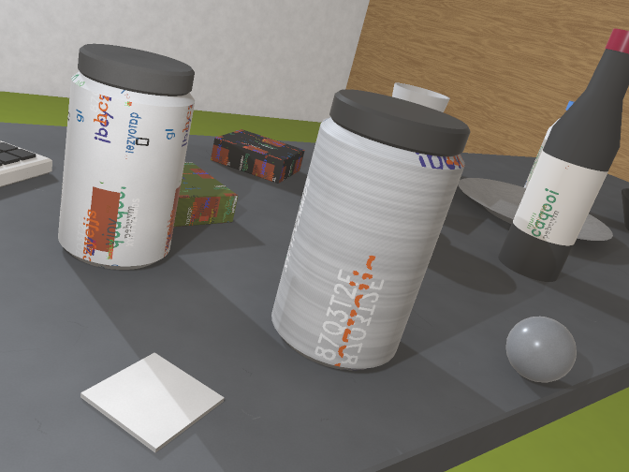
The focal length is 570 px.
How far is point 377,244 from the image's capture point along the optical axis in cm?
30.2

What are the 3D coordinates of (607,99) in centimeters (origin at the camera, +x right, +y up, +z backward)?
(25.5, 11.9, -50.7)

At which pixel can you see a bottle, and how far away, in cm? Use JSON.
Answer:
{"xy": [573, 166], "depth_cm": 51.9}

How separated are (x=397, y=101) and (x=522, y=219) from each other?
0.277m

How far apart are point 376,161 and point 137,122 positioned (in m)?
0.148

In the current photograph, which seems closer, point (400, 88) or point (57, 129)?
point (57, 129)

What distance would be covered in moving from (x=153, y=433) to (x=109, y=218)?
0.154m

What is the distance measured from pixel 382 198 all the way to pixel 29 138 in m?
0.431

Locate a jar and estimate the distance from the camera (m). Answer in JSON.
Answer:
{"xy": [124, 155], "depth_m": 0.341}

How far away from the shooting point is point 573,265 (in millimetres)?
629

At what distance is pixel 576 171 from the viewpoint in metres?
0.519

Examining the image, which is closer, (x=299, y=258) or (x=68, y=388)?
(x=68, y=388)

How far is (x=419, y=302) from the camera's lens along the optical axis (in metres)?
0.449

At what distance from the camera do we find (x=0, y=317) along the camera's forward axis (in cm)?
30.3

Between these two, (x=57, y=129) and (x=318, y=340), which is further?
(x=57, y=129)

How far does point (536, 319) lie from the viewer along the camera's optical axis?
14.81 inches

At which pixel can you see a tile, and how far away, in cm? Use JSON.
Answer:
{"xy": [153, 400], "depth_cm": 27.2}

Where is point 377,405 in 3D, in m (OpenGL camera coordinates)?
(0.035, -0.094, -0.317)

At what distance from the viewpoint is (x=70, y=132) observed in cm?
34.8

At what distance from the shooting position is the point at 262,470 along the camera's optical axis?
0.832 ft
